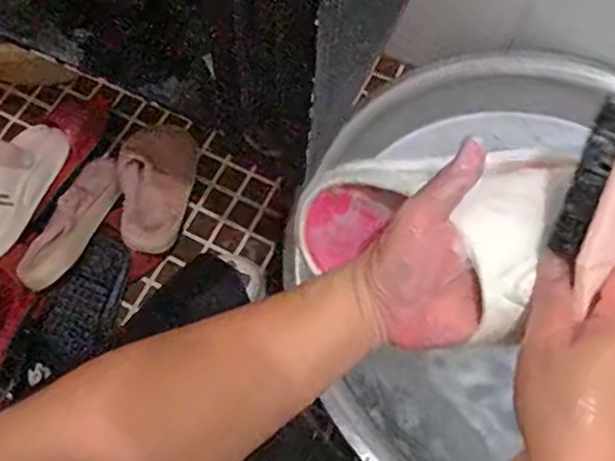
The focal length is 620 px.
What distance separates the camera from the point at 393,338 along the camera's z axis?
0.37 m

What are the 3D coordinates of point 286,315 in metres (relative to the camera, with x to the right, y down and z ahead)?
(-0.013, 0.045, 0.344)

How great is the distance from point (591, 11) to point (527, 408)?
0.62 metres

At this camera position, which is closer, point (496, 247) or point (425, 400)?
point (496, 247)

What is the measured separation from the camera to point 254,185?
0.95 metres

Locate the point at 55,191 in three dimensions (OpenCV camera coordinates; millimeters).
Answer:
(-352, -56, 831)

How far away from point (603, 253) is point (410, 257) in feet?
0.32

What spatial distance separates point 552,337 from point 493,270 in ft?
0.16

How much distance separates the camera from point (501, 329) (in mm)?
373

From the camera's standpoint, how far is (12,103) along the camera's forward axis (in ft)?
3.19

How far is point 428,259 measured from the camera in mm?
355

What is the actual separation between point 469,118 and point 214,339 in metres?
0.64

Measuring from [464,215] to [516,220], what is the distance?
0.096 ft

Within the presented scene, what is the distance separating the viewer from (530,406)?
32.9 centimetres

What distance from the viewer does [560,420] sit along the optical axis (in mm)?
319

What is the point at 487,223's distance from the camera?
36.9cm

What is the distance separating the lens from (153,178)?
850mm

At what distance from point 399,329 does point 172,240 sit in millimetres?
506

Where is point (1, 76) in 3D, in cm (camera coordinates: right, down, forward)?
(-49.3, -24.9, 93.9)
